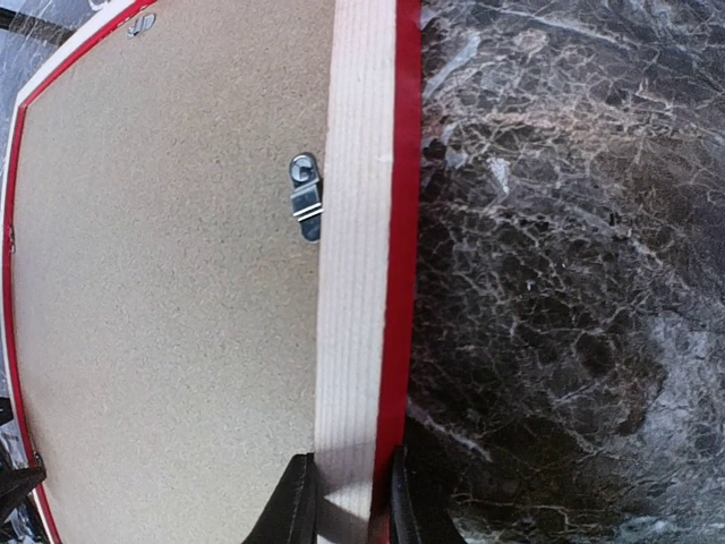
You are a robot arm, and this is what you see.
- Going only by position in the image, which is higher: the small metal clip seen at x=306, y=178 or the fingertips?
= the small metal clip seen at x=306, y=178
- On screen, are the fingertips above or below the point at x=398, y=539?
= above
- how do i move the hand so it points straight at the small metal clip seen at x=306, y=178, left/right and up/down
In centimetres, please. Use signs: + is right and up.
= (-1.3, 6.7)
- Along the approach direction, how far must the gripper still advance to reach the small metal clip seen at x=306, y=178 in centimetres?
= 3.8
